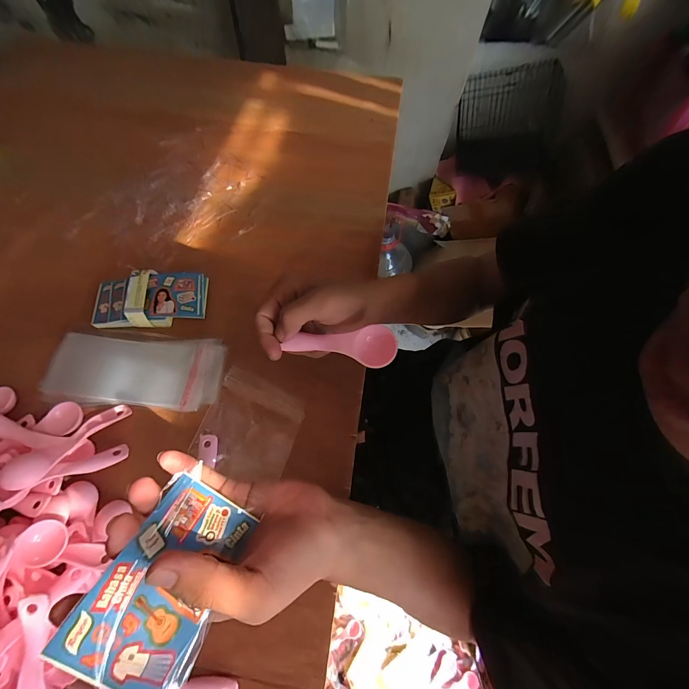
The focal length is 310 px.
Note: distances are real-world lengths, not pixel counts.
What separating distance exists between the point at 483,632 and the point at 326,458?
202 millimetres

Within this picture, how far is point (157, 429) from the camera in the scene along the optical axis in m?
0.352

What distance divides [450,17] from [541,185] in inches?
19.34

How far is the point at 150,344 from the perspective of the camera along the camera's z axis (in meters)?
0.388

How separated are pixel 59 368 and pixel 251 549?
358 mm

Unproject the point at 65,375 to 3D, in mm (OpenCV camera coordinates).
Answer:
(-333, 37, 371)

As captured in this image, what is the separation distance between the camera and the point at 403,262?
1.152 m

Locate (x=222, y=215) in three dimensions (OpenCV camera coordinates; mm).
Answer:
(-184, -195, 469)

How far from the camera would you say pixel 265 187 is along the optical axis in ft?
1.627

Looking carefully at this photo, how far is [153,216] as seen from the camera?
46.6 centimetres

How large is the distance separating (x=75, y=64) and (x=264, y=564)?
93.6 centimetres

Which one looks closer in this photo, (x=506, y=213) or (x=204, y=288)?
(x=204, y=288)

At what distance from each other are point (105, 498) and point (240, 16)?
115.9 centimetres

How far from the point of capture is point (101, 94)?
0.584 meters

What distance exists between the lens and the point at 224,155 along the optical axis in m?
0.517

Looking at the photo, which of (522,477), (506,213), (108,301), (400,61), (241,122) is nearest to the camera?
(522,477)

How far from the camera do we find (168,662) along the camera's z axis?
0.521 ft

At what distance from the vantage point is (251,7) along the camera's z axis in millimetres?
774

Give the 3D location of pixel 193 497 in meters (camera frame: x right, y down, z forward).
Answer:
(-0.092, 0.093, 0.190)

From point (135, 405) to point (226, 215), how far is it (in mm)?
293

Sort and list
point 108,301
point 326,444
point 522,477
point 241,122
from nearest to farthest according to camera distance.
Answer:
point 522,477
point 326,444
point 108,301
point 241,122

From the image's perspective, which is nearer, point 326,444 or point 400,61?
point 326,444

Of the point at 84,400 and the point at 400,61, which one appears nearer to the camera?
the point at 84,400
